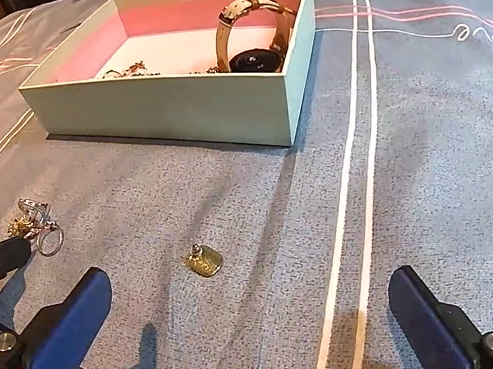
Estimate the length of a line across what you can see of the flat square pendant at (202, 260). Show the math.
Actual size: about 1.6 cm
Edge pixels: (188, 253), (220, 269)
Apparent size = sqrt((220 - 188)^2 + (269 - 253)^2) = 36 px
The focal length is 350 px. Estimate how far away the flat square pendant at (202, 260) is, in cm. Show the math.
Distance from the camera = focal length * actual size / apparent size = 350 * 1.6 / 36 = 15.6 cm
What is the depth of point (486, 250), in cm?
12.5
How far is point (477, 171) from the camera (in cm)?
15.4
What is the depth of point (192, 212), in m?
0.17
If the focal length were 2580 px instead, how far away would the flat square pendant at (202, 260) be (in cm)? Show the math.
Distance from the camera = focal length * actual size / apparent size = 2580 * 1.6 / 36 = 114.7 cm
